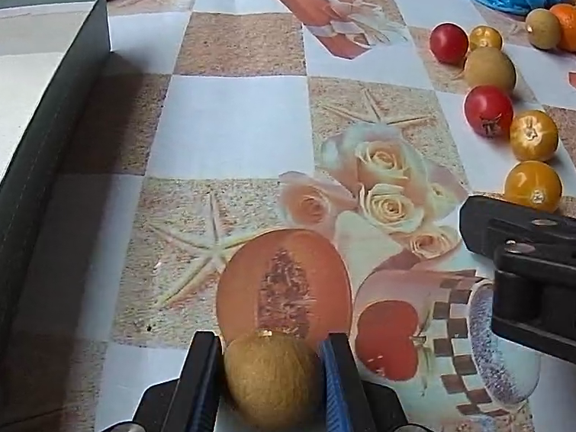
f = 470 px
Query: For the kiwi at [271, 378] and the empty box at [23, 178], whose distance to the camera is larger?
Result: the empty box
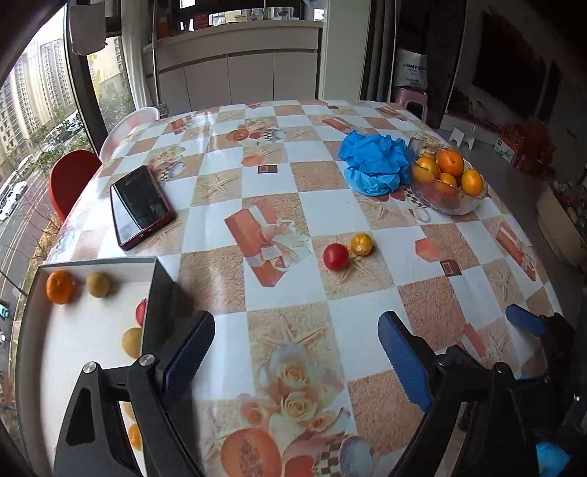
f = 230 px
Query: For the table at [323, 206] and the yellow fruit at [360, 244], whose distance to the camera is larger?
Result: the table
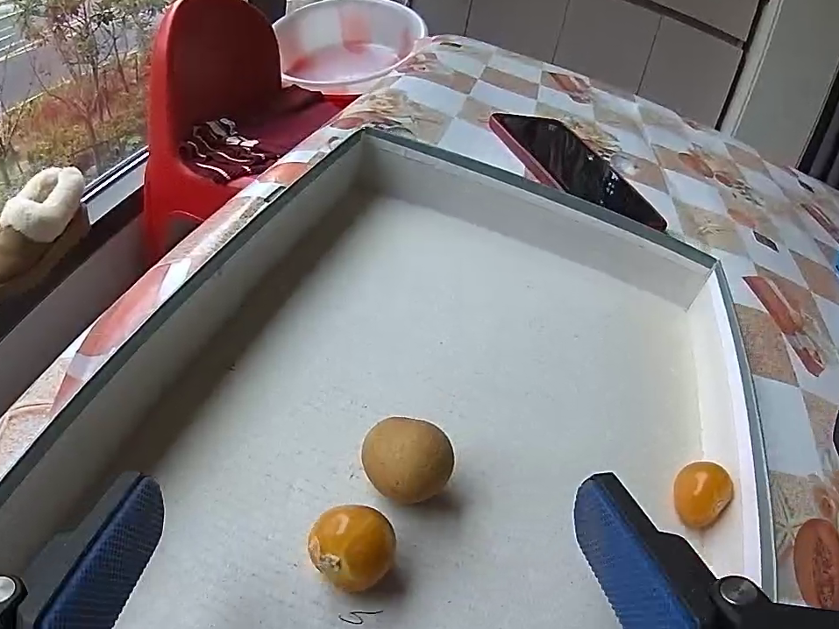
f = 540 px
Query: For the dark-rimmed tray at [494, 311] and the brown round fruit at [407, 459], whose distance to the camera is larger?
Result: the dark-rimmed tray
